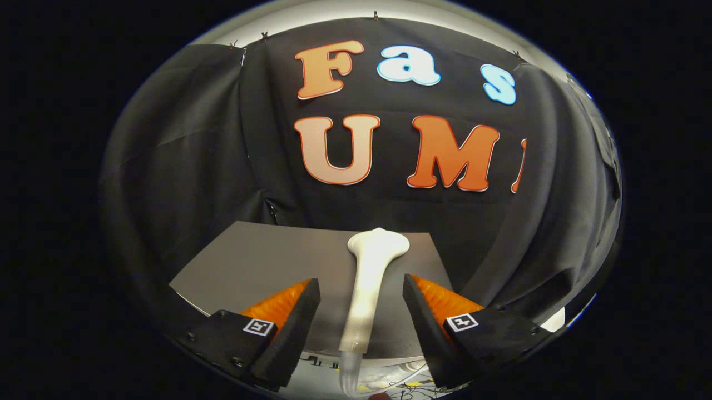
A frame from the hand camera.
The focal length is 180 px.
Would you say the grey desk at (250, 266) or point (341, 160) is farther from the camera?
point (341, 160)
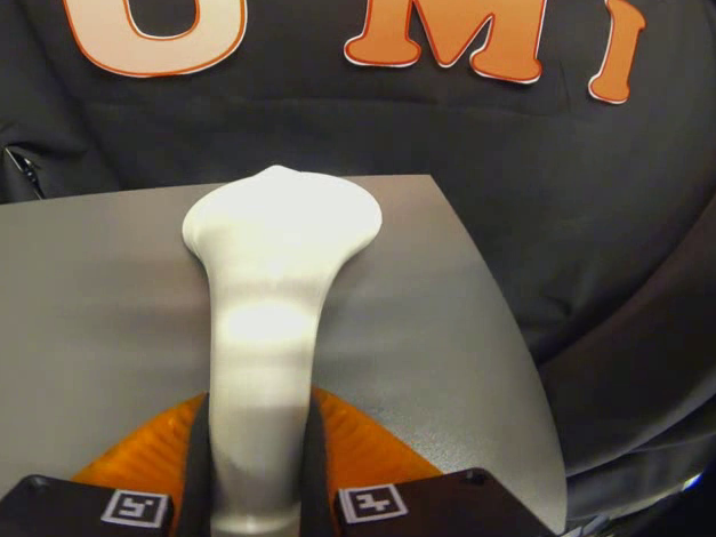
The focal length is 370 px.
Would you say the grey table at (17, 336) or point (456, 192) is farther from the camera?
point (456, 192)
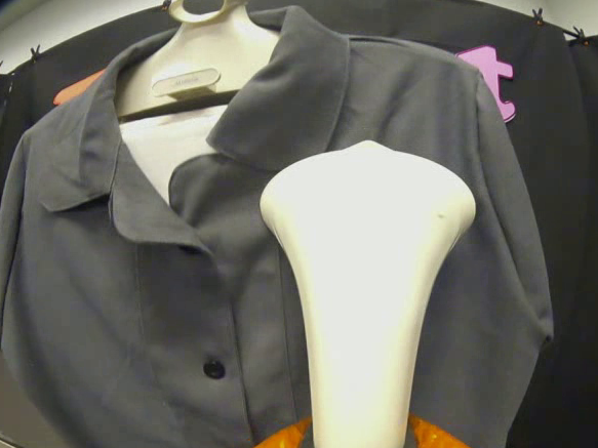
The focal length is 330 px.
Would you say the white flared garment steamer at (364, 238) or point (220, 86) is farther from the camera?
point (220, 86)
